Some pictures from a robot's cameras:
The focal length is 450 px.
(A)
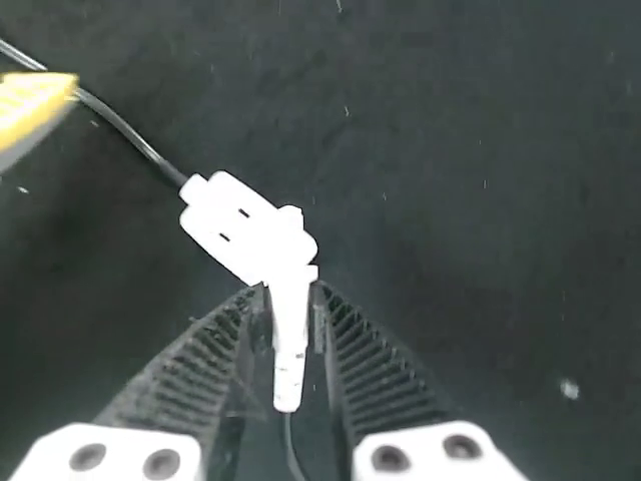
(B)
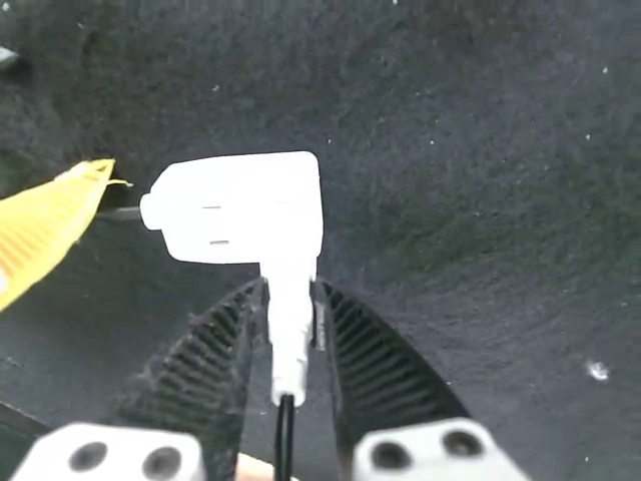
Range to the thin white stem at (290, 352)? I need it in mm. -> roughly 120 mm
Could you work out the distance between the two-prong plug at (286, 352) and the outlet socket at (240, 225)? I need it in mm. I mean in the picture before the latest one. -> roughly 56 mm
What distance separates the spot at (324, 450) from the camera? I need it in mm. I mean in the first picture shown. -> roughly 197 mm
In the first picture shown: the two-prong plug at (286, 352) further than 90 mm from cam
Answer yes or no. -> yes
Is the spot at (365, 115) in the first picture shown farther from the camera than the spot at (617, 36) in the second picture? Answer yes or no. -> yes
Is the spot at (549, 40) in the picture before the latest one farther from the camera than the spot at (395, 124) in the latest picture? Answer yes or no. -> yes
